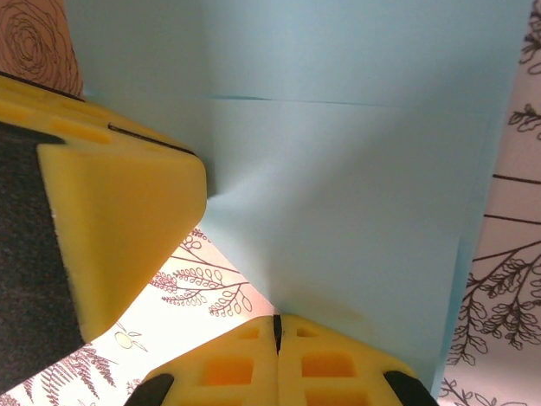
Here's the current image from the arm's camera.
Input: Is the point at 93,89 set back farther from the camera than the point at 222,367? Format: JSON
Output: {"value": true}
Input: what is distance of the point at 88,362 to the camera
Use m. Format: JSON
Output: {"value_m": 0.147}
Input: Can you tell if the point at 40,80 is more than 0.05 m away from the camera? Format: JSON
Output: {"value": true}
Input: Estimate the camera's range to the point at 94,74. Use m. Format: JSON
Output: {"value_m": 0.090}
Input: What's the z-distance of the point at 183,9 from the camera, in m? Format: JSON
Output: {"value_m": 0.073}
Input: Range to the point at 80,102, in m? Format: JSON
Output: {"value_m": 0.085}
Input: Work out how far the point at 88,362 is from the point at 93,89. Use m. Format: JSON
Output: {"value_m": 0.119}
